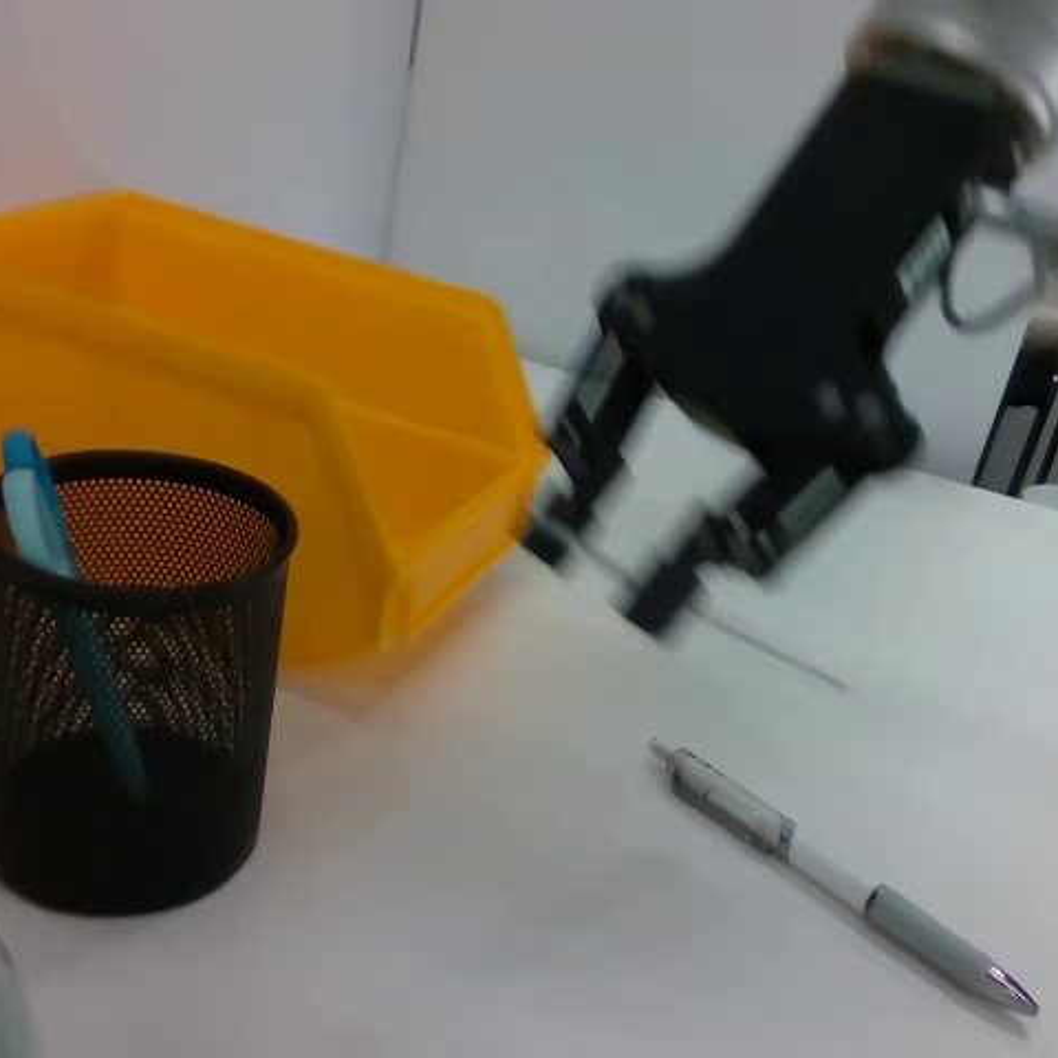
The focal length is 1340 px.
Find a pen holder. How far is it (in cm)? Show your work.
Position in the image: (135, 684)
Endpoints: (82, 912), (144, 453)
Size in pixels = √((144 − 82)² + (912 − 453)²) = 463 px
True size ≈ 12.7 cm
Depth = focal length × true size ÷ size in pixels = 1340 × 12.7 ÷ 463 = 36.8 cm
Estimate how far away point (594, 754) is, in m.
0.477
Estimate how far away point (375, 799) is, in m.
0.431
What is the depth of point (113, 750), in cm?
34.6
